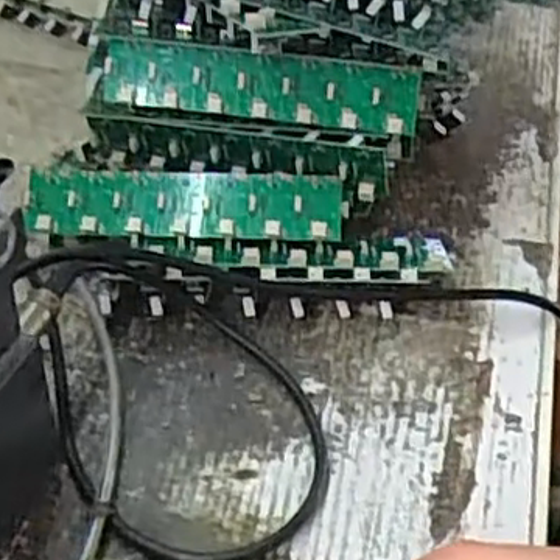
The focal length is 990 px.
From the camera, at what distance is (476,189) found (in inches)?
19.39

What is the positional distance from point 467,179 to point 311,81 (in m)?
0.114

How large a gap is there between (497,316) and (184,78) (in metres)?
0.171

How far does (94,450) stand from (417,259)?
156 mm

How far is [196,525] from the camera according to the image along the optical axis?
1.180 feet

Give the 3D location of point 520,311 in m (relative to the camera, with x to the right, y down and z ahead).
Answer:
(0.105, 0.014, 0.428)

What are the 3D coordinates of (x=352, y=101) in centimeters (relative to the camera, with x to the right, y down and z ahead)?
(3.2, -7.8, 42.4)

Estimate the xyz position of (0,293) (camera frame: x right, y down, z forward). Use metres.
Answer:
(-0.089, 0.004, 0.318)

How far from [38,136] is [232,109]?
0.445ft

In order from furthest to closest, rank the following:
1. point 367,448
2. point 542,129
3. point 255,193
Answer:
point 542,129, point 255,193, point 367,448

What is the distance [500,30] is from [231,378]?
1.007 ft

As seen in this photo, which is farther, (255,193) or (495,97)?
(495,97)

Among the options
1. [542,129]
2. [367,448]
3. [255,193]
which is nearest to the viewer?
[367,448]

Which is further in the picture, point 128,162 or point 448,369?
point 128,162

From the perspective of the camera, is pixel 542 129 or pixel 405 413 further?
pixel 542 129

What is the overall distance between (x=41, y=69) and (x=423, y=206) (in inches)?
9.15

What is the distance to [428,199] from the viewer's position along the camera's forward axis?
1.590 ft

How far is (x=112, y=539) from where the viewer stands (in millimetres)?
354

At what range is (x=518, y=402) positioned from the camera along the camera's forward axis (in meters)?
0.399

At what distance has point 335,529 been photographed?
359 mm

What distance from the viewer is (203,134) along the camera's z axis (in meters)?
0.431

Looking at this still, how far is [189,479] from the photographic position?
0.373 m

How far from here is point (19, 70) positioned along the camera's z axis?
551 mm
